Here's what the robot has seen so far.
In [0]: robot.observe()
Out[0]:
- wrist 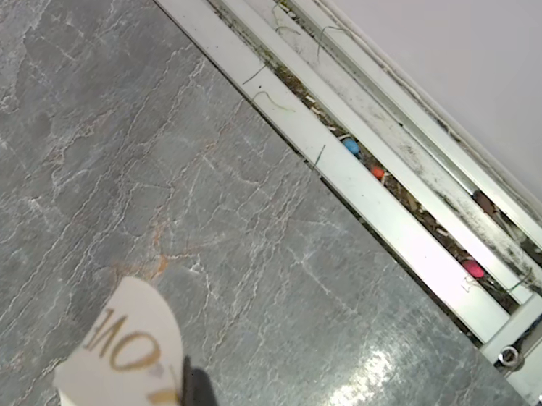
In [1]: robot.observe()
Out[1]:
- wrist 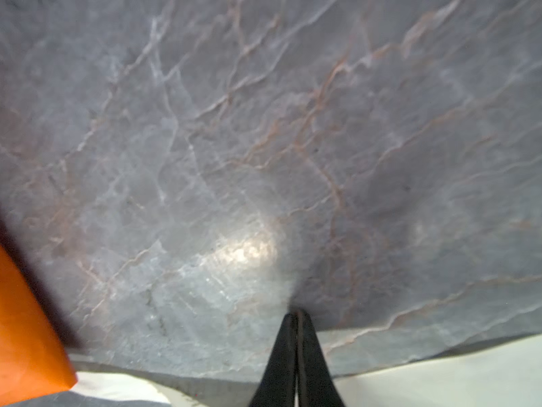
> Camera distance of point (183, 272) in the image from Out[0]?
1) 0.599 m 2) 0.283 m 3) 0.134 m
2)
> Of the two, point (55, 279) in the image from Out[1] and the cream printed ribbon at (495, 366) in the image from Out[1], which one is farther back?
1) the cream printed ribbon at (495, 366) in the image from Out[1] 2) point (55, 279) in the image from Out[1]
2)
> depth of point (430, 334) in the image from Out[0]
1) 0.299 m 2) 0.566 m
1)
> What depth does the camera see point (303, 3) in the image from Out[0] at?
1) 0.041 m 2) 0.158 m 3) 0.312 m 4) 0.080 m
3)
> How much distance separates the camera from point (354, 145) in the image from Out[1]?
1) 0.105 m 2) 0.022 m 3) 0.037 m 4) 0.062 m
4)
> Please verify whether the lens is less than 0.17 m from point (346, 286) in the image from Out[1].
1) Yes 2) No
1)
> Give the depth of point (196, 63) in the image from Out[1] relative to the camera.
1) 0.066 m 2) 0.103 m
1)
